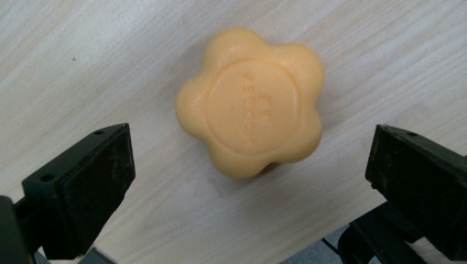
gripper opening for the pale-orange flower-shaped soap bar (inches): 2
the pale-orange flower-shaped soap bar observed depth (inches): 4
